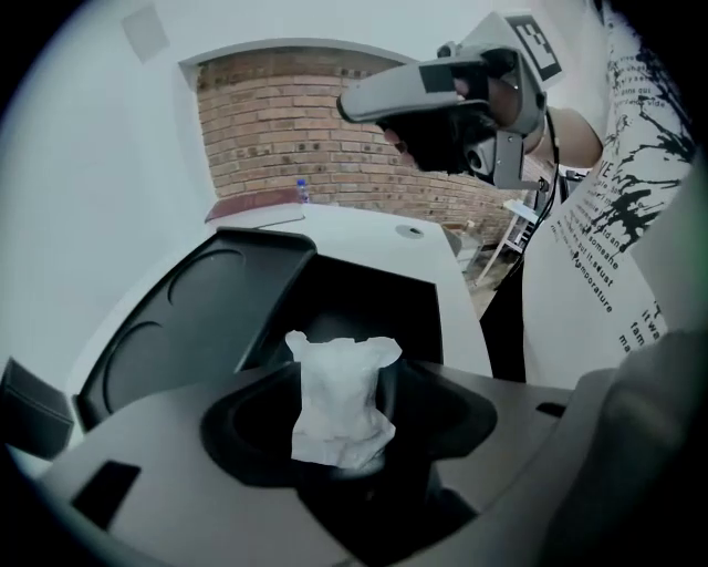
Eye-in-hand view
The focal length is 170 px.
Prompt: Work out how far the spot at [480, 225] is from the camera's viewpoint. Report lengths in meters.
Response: 1.719

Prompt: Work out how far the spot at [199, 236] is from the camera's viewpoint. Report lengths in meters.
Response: 0.350

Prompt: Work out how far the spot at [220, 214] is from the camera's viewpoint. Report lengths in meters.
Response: 0.320

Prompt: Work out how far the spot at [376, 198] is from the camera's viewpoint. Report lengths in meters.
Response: 1.190

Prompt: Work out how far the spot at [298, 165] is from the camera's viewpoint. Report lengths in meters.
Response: 0.883

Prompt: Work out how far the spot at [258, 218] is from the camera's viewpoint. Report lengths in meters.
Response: 0.366

